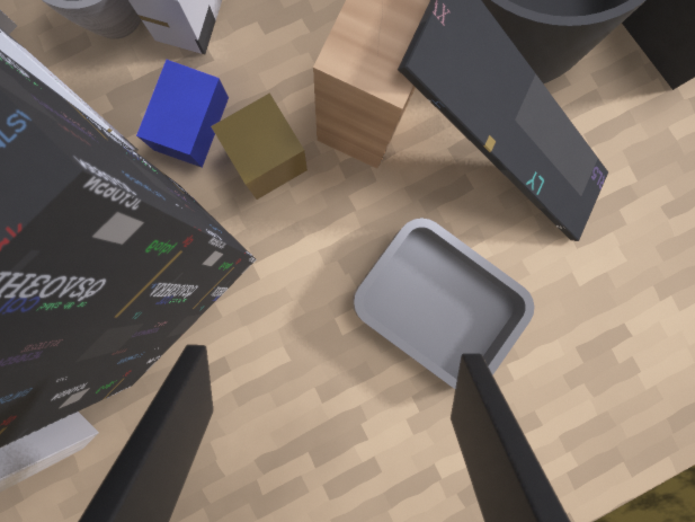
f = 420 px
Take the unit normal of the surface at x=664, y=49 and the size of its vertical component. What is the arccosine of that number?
Approximately 90°.
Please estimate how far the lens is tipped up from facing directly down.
Approximately 6°.
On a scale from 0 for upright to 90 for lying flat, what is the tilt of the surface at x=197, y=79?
Approximately 90°.
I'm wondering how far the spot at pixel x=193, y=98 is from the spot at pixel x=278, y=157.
Approximately 5.4 cm.
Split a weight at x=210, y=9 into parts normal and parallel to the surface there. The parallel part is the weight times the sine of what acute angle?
Approximately 90°.
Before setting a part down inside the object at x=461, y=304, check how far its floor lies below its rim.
Approximately 1.2 cm.
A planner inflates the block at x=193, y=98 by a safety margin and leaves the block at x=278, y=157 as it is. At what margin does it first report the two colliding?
Approximately 0.9 cm.
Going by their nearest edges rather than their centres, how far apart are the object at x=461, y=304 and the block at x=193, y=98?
Approximately 10.1 cm.
